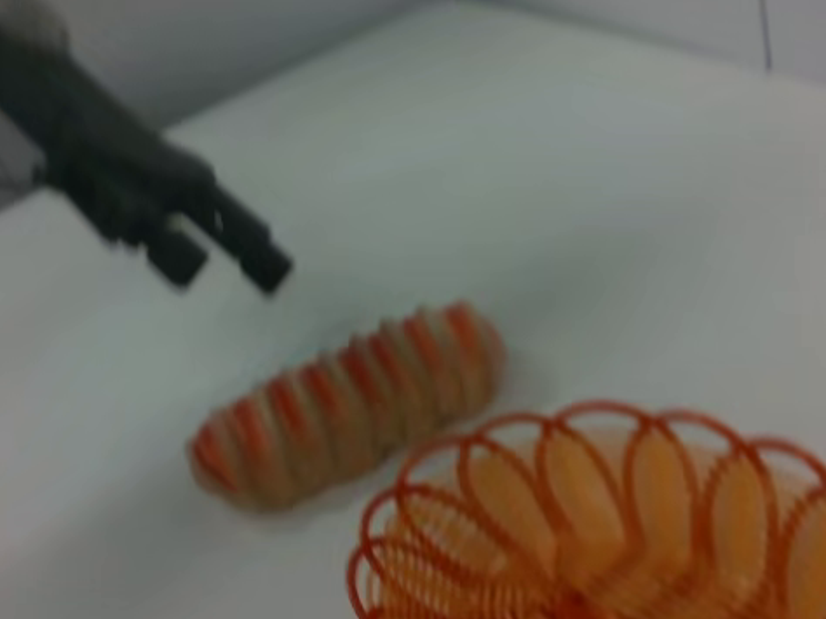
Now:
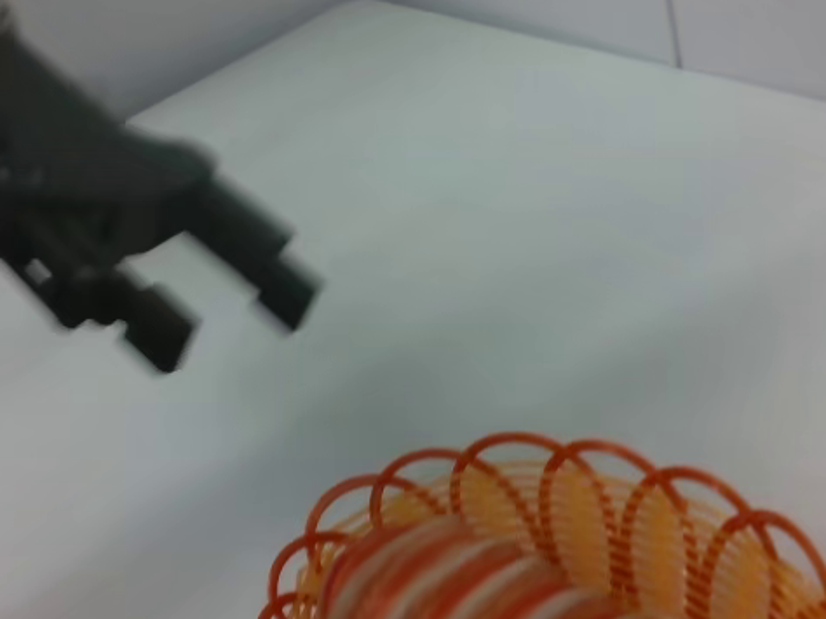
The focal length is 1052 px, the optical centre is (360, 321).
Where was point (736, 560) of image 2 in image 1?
[816, 538]
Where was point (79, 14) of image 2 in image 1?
[173, 5]
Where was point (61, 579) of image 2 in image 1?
[152, 536]
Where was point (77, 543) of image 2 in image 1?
[167, 503]
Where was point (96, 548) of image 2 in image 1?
[186, 509]
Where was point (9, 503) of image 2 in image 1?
[102, 464]
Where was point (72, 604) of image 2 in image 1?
[163, 559]
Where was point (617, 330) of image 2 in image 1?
[699, 322]
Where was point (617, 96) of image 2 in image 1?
[703, 96]
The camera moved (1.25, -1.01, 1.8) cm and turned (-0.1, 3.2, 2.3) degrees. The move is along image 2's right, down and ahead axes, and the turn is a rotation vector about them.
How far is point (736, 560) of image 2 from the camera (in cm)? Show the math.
In image 1: (816, 538)
Lens distortion: small
Without the rotation = (816, 538) rotated by (0.1, -3.2, -2.3) degrees = (756, 514)
Shift in y = 514 - 560 = -46 px
Pixels from centre = 514 - 321 = 193 px
Depth = (focal length * move down - pixels from centre * move ahead) / shift = (1052 * (-1.01) - 193 * 1.8) / (-46) = (-1062.52 - 347.4) / (-46) = -1409.92 / (-46) = 30.7 cm
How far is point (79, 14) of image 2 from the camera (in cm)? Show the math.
In image 1: (173, 5)
Lens distortion: small
Without the rotation = (173, 5) rotated by (0.1, -3.2, -2.3) degrees = (99, 8)
Shift in x = 99 - 79 = 20 px
Pixels from centre = 99 - 360 = -261 px
Depth = (focal length * move right - pixels from centre * move ahead) / shift = (1052 * 1.25 - (-261) * 1.8) / 20 = (1315 - (-469.8)) / 20 = 1784.8 / 20 = 89.2 cm
